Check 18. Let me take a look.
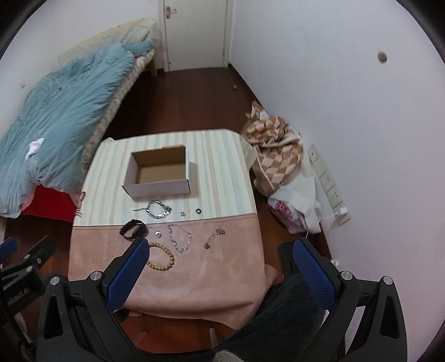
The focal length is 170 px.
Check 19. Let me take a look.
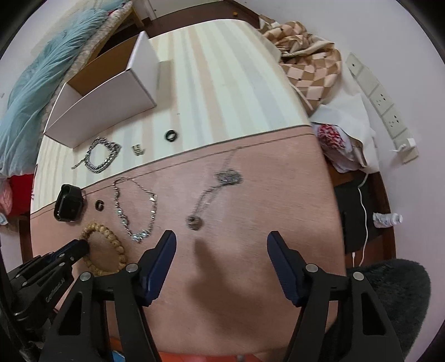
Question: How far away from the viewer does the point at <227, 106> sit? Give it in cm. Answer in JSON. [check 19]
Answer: {"value_cm": 17.6}

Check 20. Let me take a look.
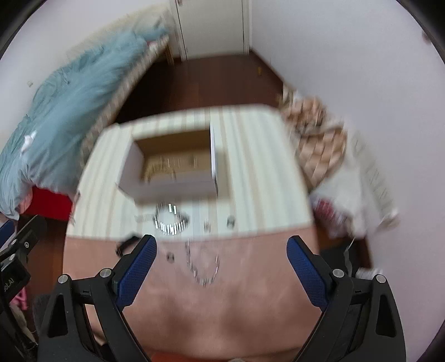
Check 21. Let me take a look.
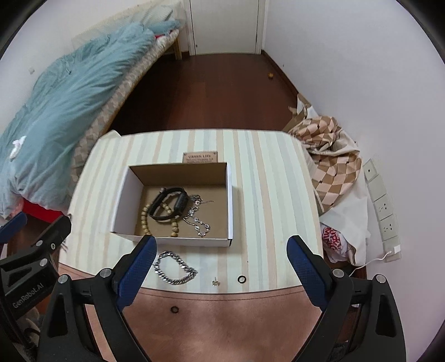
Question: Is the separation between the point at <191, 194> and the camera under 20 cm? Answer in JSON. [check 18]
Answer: {"value": false}

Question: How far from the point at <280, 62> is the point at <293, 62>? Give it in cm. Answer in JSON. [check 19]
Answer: {"value_cm": 6.1}

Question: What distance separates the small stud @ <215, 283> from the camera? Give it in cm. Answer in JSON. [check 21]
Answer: {"value_cm": 24.6}

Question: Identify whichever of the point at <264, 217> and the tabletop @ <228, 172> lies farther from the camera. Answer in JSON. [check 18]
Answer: {"value": "point at <264, 217>"}

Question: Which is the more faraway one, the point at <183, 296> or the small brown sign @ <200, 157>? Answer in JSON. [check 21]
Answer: {"value": "small brown sign @ <200, 157>"}

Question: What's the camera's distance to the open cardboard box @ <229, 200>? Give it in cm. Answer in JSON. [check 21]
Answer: {"value_cm": 23.4}

